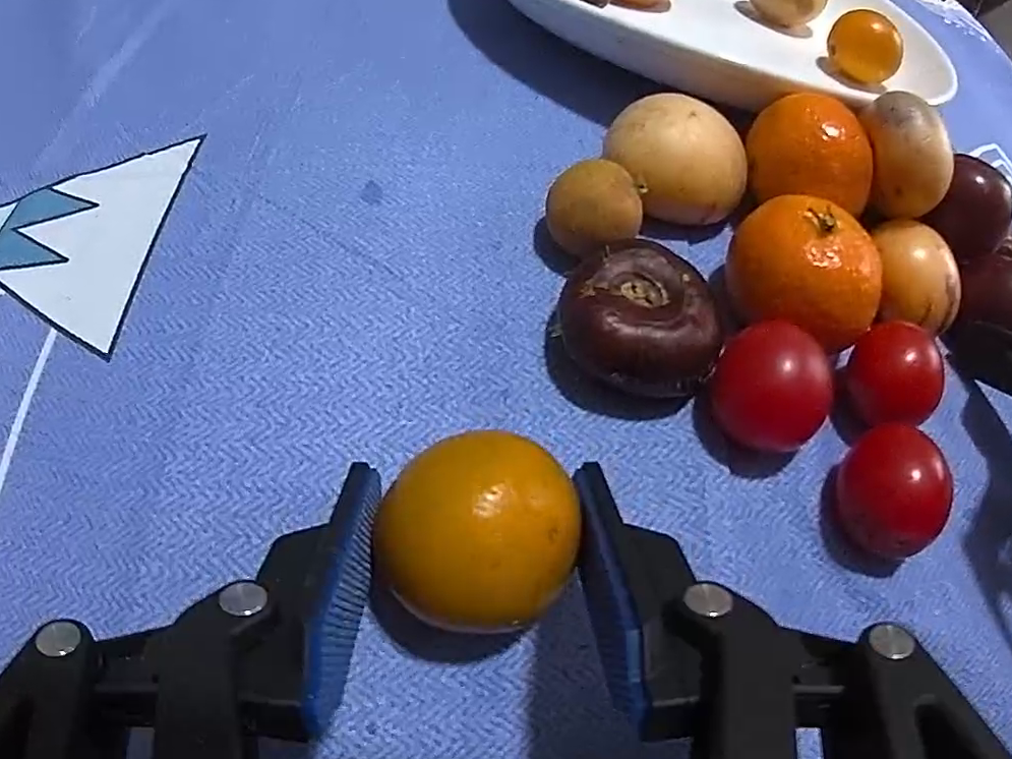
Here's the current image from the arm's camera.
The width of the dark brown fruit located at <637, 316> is 1.6 inches.
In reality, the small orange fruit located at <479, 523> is 1.4 inches wide.
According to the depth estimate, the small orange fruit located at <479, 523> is 3.7 inches from the camera.
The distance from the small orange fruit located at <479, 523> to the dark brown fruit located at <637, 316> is 2.6 inches.
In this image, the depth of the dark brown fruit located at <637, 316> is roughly 5.5 inches.
